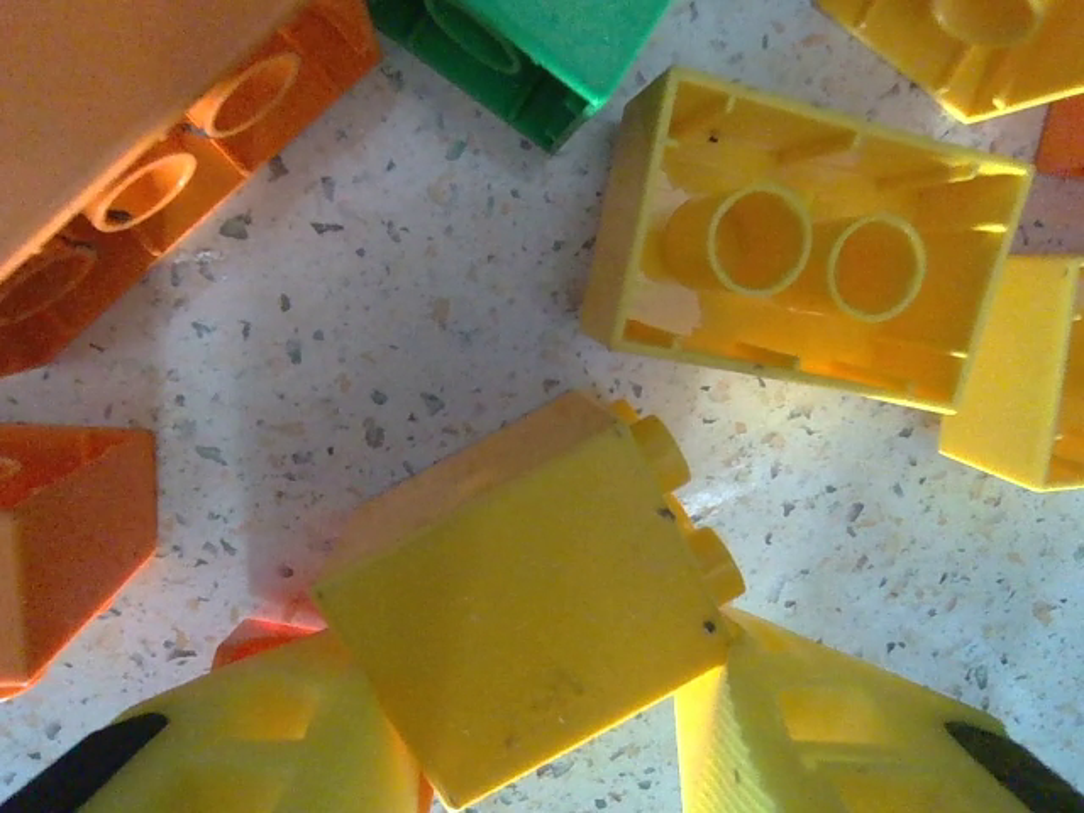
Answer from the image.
In camera coordinates, the square yellow block at (532,597) has a depth of 7.4 centimeters.
The span of the square yellow block at (532,597) from edge to edge is 3.9 centimeters.
